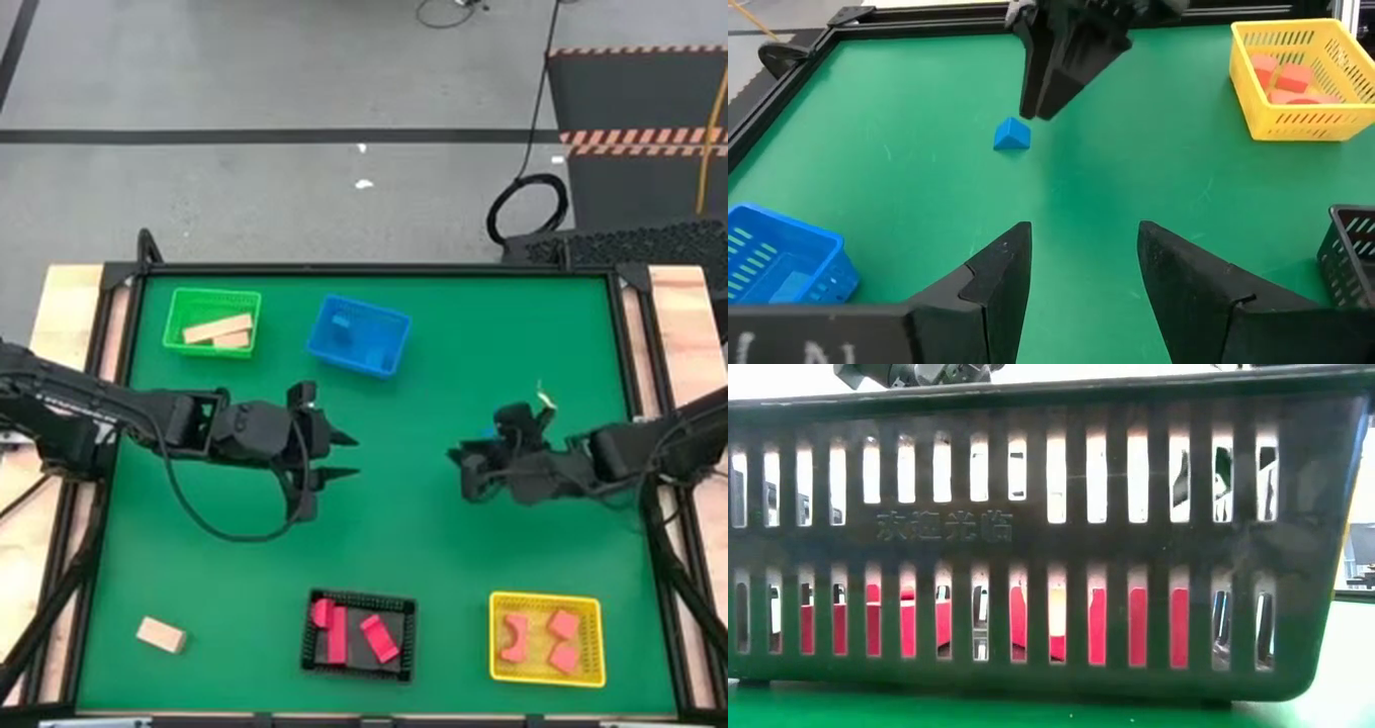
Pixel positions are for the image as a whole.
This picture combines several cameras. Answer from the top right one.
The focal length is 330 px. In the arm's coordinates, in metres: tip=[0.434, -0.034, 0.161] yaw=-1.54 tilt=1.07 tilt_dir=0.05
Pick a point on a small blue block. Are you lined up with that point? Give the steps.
Small blue block: pixel (1013, 135)
Spot straight below the gripper: (1081, 362)
Gap right in the image ≈ -0.060 m
Gap up in the image ≈ 0.211 m
Image right, in the arm's axes = (cos(yaw), sin(yaw)) = (cos(-1.54), sin(-1.54)) = (0.031, -1.000)
Image up, in the arm's axes = (-sin(yaw), cos(yaw)) = (1.000, 0.031)
Move = gap right × image right + gap up × image up = -0.060 × (0.031, -1.000) + 0.211 × (1.000, 0.031) = (0.209, 0.067) m
Goal = tip + move = (0.434, -0.034) + (0.209, 0.067) = (0.643, 0.033) m
Distance to move = √(0.209² + 0.067²) = 0.219 m
Lined up (within 0.02 m)? 0.219 ≥ 0.02, so no
